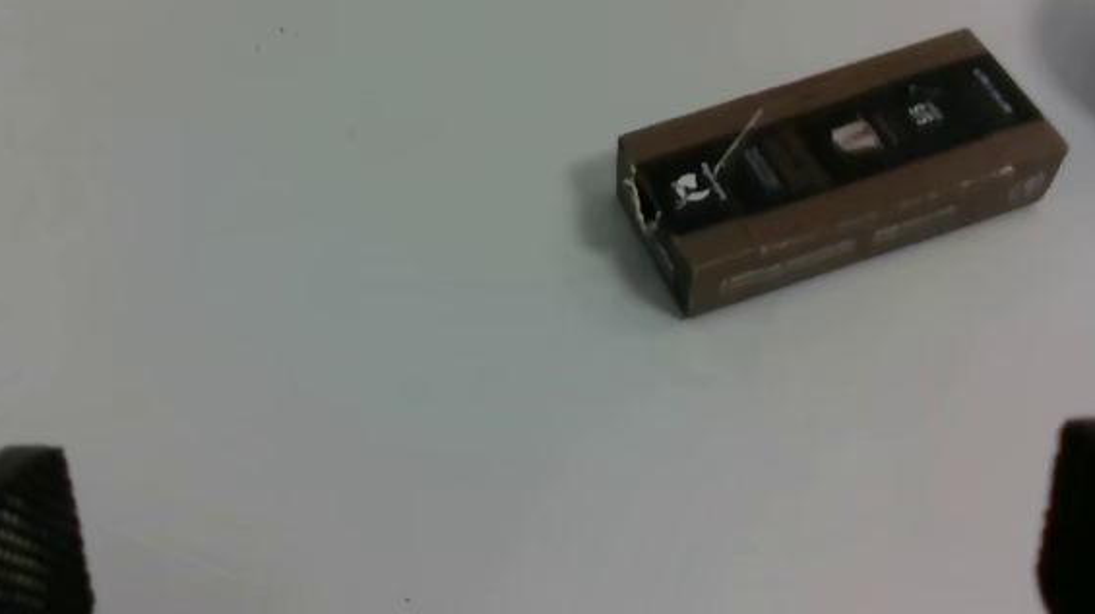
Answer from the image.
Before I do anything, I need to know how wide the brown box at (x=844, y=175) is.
~71mm
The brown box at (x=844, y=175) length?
~153mm
